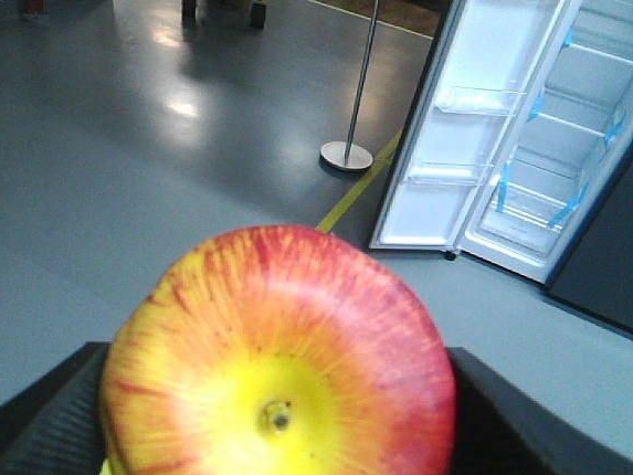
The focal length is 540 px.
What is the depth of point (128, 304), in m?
1.769
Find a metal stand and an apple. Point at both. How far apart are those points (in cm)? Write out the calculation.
Metal stand: at (349, 157), depth: about 273.3 cm
Apple: at (277, 391), depth: about 10.1 cm
Offset in the image plane: about 59.8 cm
Depth offset = 273.3 - 10.1 = 263.2 cm
Distance = sqrt(offset in the image plane^2 + depth offset^2) = sqrt(59.8^2 + 263.2^2) = 269.9 cm
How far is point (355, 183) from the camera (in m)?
2.592
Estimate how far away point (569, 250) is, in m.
2.006
